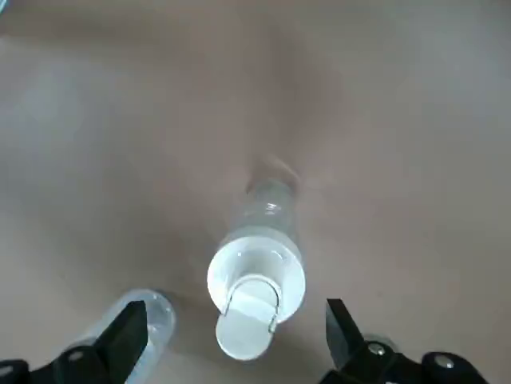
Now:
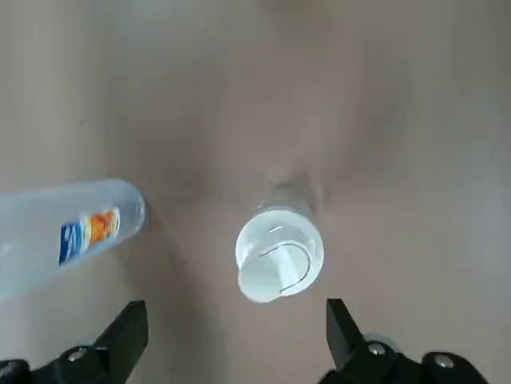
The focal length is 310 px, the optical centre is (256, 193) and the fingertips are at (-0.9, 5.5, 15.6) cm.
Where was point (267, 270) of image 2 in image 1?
[241, 321]
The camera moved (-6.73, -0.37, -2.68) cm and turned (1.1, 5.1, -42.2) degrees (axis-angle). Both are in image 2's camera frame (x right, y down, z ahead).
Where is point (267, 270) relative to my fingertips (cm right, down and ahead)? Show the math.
Match in image 1: (241, 321)
Lens distortion: small
Without the rotation = (241, 321) rotated by (-1.1, -5.1, 42.2) degrees = (128, 276)
Disparity in x = 128 − 267 = -139 px
Pixels from centre = 128 − 256 = -128 px
Depth = (focal length × move right − pixels from centre × move ahead) / disparity = (310 × (-6.73) − (-128) × (-2.68)) / (-139) = (-2086.3 − 343.04) / (-139) = -2429.34 / (-139) = 17.5 cm
Right of the camera = (x − centre x) × depth / focal length = (267 − 256) × 17.5 / 310 = 0.6 cm
Down from the camera = (y − centre y) × depth / focal length = (270 − 193) × 17.5 / 310 = 4.3 cm
Offset = (right, down, depth) − fingertips = (0.6, 4.3, 17.5) − (-0.9, 5.5, 15.6) = (1.5, -1.2, 1.9) cm
Would closing now pinch that exact spot? no
